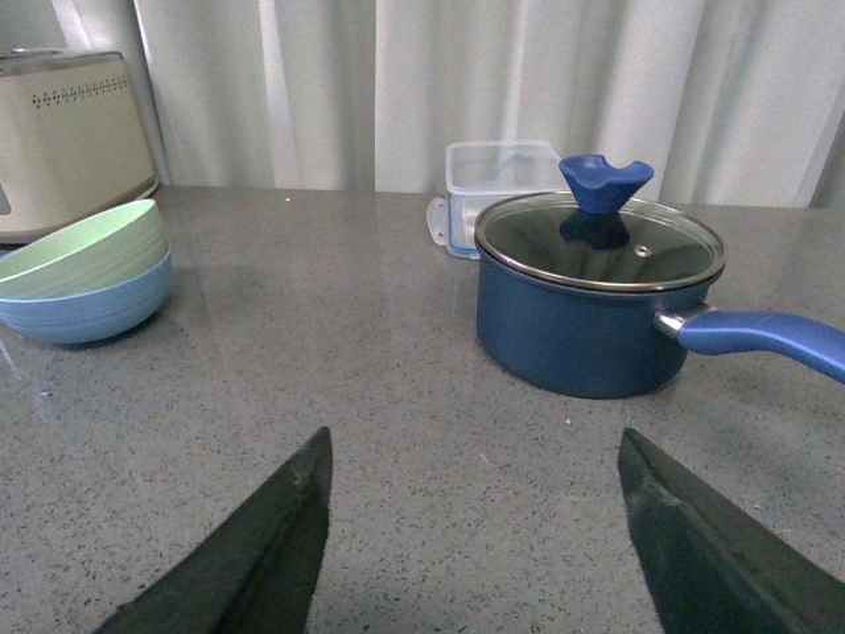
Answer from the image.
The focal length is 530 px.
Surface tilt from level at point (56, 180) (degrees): 88 deg
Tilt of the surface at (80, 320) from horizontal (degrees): 71 deg
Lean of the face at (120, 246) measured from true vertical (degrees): 2 deg
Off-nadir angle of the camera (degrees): 60 deg
